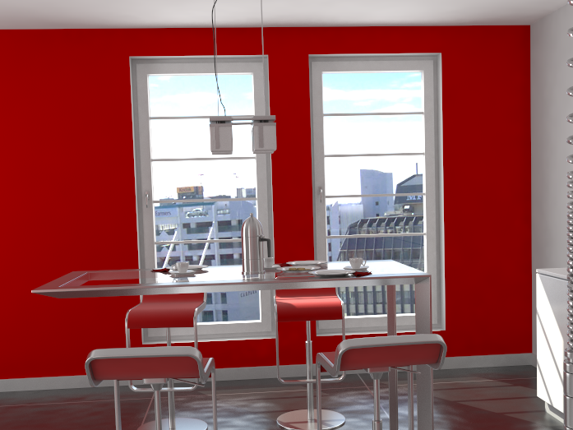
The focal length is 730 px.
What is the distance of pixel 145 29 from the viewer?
534 centimetres

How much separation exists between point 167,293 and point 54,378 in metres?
2.61

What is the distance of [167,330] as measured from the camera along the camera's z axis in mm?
4254

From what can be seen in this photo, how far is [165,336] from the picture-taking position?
5524 millimetres

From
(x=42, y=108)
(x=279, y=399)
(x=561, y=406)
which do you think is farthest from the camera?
(x=42, y=108)

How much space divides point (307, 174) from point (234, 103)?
2.52 feet

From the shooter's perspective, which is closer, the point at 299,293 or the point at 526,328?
the point at 299,293

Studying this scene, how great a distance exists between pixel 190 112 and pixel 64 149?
3.11ft

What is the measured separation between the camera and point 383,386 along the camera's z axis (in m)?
5.11

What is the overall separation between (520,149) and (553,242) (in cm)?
80

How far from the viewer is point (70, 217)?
532cm

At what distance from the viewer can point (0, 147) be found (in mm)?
5277

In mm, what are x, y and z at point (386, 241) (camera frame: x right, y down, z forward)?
(777, 204, 5631)

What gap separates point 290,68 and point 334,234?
4.21ft

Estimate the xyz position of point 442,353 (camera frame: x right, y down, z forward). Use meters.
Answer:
(0.56, 0.50, 2.58)

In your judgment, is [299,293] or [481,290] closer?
[299,293]

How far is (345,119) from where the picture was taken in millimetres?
5587

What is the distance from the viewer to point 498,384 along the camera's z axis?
5.06m

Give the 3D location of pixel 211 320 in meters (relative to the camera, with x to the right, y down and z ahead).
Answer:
(-0.57, 0.80, 5.54)

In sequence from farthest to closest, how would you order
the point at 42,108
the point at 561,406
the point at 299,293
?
1. the point at 42,108
2. the point at 299,293
3. the point at 561,406

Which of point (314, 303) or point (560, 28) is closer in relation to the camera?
point (314, 303)

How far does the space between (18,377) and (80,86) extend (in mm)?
2166

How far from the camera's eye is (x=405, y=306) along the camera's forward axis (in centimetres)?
565
